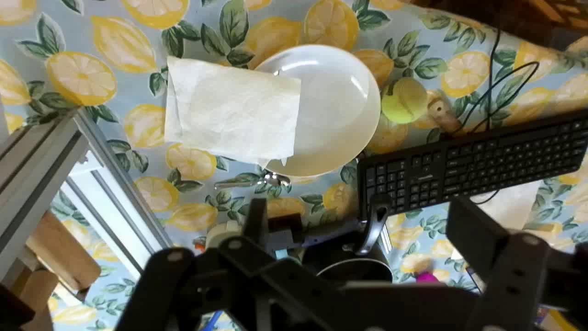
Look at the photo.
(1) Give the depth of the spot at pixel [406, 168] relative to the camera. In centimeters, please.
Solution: It's 58.5 cm away.
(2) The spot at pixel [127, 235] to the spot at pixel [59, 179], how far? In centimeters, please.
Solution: I'd say 21.5 cm.
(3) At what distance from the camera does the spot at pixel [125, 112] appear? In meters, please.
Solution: It's about 0.491 m away.
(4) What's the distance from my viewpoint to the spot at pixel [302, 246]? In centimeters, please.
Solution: Depth: 68.3 cm.
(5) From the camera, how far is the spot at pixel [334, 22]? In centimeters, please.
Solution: Around 45.3 cm.
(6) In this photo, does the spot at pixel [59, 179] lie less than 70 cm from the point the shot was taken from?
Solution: Yes
